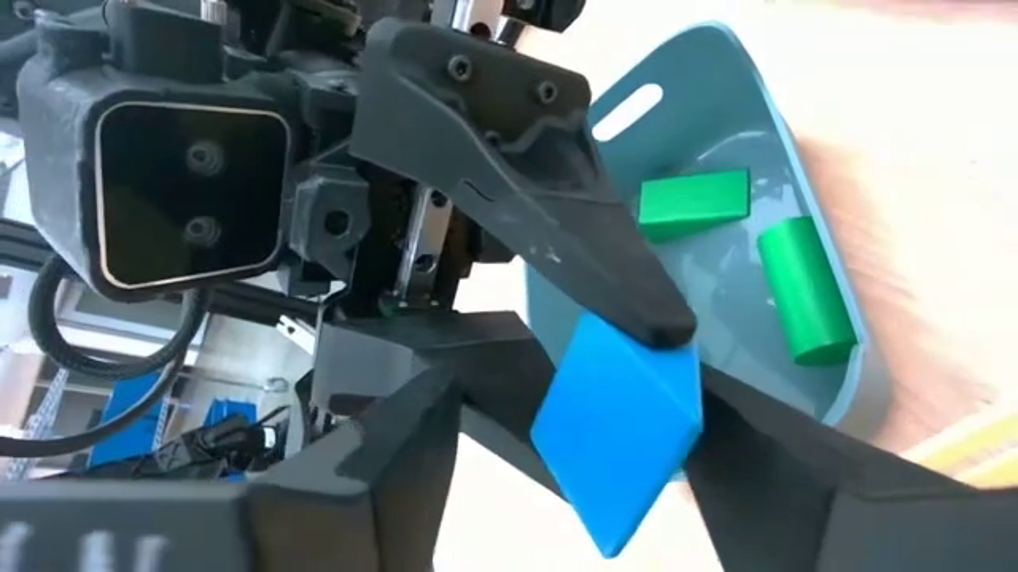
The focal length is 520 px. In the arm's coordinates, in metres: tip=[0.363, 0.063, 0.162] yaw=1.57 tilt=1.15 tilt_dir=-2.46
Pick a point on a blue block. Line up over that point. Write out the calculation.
Blue block: pixel (616, 429)
Spot straight below the gripper: (893, 443)
Error right in the image ~ 0.024 m, ignoring height (the point only appears left of the landing spot because of the viewpoint)
Error up in the image ~ -0.016 m, ignoring height (the point only appears above the landing spot because of the viewpoint)
Image right, in the arm's axes = (cos(yaw), sin(yaw)) = (cos(1.57), sin(1.57)) = (0.001, 1.000)
Image up, in the arm's axes = (-sin(yaw), cos(yaw)) = (-1.000, 0.001)
Move = error right * image right + error up * image up = 0.024 * (0.001, 1.000) + (-0.016) * (-1.000, 0.001) = (0.016, 0.024) m
Target = tip + move = (0.363, 0.063) + (0.016, 0.024) = (0.379, 0.087) m
Length of the move = sqrt(0.016**2 + 0.024**2) = 0.029 m
Lined up to begin with (within 0.02 m)? 0.029 >= 0.02, so no
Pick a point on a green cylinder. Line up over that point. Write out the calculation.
Green cylinder: pixel (792, 256)
Spot straight below the gripper: (893, 443)
Error right in the image ~ -0.009 m
Error up in the image ~ 0.077 m
Image right, in the arm's axes = (cos(yaw), sin(yaw)) = (cos(1.57), sin(1.57)) = (0.001, 1.000)
Image up, in the arm's axes = (-sin(yaw), cos(yaw)) = (-1.000, 0.001)
Move = error right * image right + error up * image up = -0.009 * (0.001, 1.000) + 0.077 * (-1.000, 0.001) = (-0.077, -0.009) m
Target = tip + move = (0.363, 0.063) + (-0.077, -0.009) = (0.286, 0.054) m
Length of the move = sqrt((-0.077)**2 + (-0.009)**2) = 0.078 m
Lined up to begin with (within 0.02 m)? 0.078 >= 0.02, so no
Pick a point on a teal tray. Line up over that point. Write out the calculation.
Teal tray: pixel (711, 127)
Spot straight below the gripper: (893, 443)
Error right in the image ~ -0.036 m
Error up in the image ~ 0.171 m
Image right, in the arm's axes = (cos(yaw), sin(yaw)) = (cos(1.57), sin(1.57)) = (0.001, 1.000)
Image up, in the arm's axes = (-sin(yaw), cos(yaw)) = (-1.000, 0.001)
Move = error right * image right + error up * image up = -0.036 * (0.001, 1.000) + 0.171 * (-1.000, 0.001) = (-0.171, -0.036) m
Target = tip + move = (0.363, 0.063) + (-0.171, -0.036) = (0.192, 0.027) m
Length of the move = sqrt((-0.171)**2 + (-0.036)**2) = 0.175 m
Lined up to begin with (within 0.02 m)? 0.175 >= 0.02, so no
